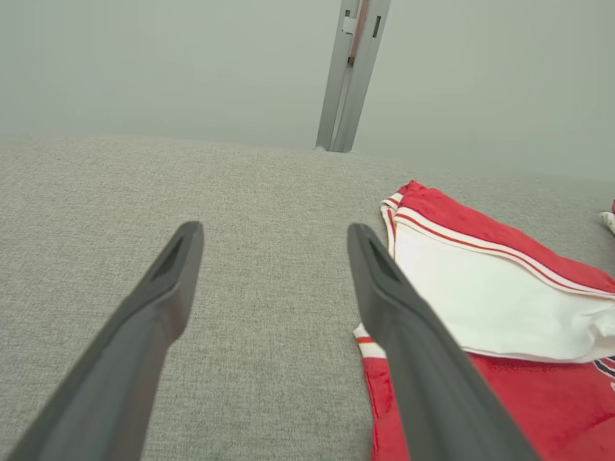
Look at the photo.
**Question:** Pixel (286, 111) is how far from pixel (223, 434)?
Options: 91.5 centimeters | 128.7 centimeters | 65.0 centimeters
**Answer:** 65.0 centimeters

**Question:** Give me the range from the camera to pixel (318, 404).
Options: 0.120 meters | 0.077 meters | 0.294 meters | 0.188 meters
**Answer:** 0.188 meters

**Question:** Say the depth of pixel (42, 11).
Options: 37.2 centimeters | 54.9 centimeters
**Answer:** 54.9 centimeters

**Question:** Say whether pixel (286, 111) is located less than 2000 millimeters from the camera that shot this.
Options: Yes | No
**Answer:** Yes

